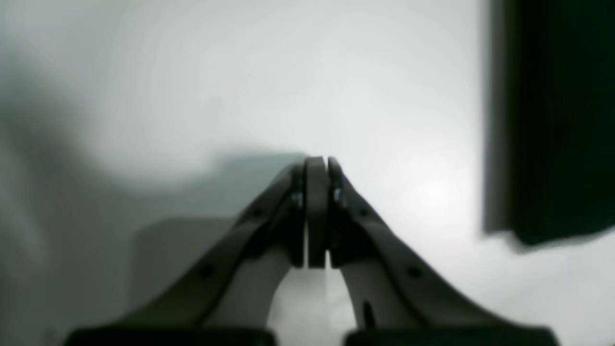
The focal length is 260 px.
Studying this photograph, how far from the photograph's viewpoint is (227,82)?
0.124 m

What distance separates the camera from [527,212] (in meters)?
0.144

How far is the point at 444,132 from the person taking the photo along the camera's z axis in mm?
136

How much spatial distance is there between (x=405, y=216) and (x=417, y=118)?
0.052m

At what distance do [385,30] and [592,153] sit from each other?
0.127 meters

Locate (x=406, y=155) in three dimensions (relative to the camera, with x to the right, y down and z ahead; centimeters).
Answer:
(4.8, -1.1, 13.5)

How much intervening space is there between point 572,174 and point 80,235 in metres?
0.256

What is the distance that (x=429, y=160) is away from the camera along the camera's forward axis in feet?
0.449

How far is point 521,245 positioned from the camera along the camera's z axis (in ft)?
0.480

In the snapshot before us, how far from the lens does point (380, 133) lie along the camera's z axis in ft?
0.437

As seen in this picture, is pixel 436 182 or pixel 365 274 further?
pixel 436 182

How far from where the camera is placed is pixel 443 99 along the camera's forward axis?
0.135m

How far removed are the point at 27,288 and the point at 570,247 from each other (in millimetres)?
290

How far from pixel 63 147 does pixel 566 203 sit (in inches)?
10.25

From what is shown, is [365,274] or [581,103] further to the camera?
[581,103]

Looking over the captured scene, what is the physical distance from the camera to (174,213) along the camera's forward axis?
0.128 meters

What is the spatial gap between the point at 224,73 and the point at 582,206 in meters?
0.202

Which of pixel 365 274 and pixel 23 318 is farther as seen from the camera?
pixel 23 318

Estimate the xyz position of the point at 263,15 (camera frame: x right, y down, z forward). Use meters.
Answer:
(-0.023, -0.076, 0.123)

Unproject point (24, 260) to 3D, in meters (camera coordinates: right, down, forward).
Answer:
(-0.139, 0.041, 0.123)

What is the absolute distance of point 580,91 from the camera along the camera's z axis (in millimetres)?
131
